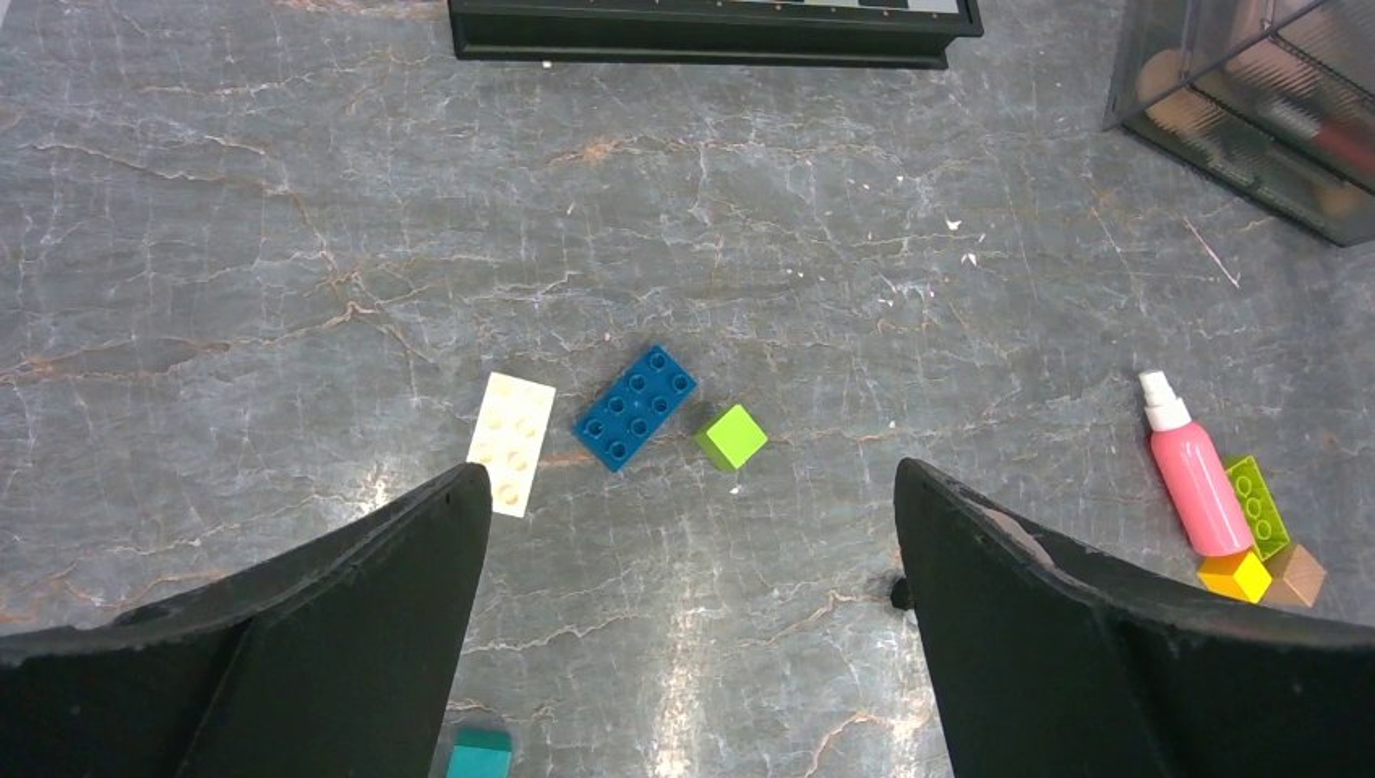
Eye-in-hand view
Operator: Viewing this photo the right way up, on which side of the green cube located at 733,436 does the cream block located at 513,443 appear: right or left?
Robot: left
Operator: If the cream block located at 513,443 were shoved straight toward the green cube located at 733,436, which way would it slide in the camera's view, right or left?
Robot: right
